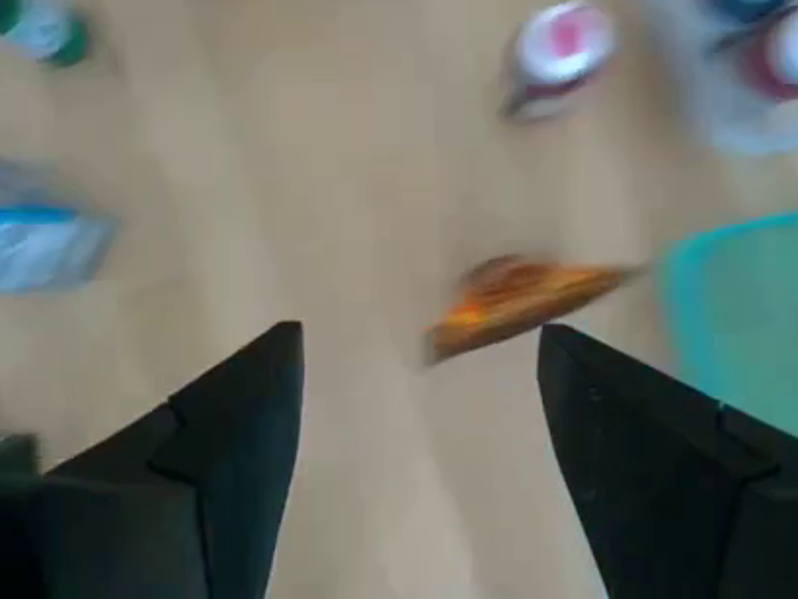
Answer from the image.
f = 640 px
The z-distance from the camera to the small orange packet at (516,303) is 24.2 centimeters.
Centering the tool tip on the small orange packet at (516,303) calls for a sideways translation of 4.6 centimeters to the right.
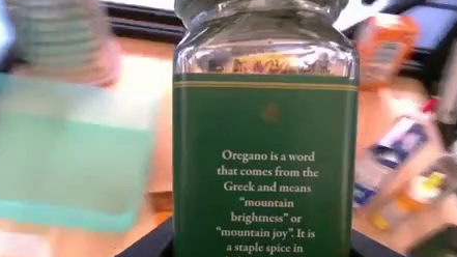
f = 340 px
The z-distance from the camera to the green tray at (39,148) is 46.9 centimeters.
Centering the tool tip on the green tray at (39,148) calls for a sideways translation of 26.3 centimeters to the left.
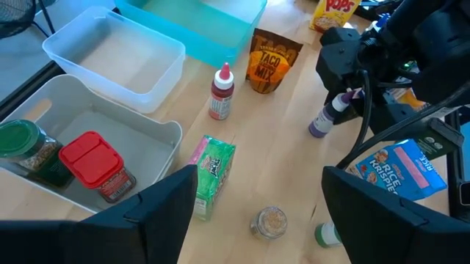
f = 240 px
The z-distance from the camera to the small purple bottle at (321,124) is 40.6 centimeters.
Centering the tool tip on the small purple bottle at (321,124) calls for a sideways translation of 13.3 centimeters to the right.
